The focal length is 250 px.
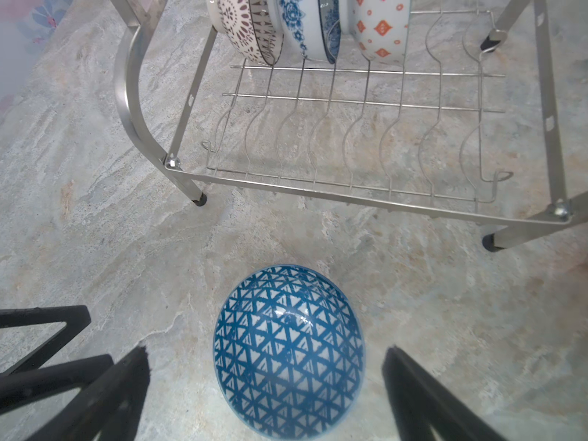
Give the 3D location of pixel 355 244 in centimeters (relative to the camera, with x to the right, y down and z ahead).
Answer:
(6.4, 2.4, 27.1)

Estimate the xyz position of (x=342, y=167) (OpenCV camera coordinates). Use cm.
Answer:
(5.5, -5.8, 29.7)

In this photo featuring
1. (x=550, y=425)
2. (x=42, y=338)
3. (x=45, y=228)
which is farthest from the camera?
(x=45, y=228)

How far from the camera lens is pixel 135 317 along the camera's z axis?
0.257m

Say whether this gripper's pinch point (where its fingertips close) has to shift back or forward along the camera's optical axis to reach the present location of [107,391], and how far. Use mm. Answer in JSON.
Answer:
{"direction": "back", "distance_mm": 28}

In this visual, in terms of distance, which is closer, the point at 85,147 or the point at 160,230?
the point at 160,230

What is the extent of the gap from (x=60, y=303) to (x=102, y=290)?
55mm

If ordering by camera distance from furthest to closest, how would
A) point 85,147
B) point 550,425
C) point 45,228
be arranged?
1. point 85,147
2. point 45,228
3. point 550,425

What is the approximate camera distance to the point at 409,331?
24.5 cm

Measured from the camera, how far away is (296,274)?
20.4cm

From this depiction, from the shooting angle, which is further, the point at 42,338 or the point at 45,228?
the point at 45,228

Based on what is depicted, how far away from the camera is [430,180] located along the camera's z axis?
0.939 feet

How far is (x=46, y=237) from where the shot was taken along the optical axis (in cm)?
29.0

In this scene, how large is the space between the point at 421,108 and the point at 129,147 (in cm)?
38.0

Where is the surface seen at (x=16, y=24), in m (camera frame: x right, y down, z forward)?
(-0.490, -0.324, 0.388)

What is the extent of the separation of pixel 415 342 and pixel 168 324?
24.8 centimetres

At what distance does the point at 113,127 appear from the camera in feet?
1.090

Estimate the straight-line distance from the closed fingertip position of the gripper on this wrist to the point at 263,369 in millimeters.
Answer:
93

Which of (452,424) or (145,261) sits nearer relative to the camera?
(452,424)

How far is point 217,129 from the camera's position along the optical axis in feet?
1.054

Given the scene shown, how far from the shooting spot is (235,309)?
0.195 metres

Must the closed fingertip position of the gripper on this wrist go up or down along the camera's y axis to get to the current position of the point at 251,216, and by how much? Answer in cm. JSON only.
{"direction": "up", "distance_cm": 5.5}

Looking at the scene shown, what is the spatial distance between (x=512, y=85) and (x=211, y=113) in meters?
0.365

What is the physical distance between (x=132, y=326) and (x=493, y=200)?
1.311ft

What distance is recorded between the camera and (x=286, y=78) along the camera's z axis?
1.110ft

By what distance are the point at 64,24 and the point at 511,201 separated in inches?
28.29

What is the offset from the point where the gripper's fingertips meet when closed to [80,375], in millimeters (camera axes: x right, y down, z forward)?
(-90, 17, 11)
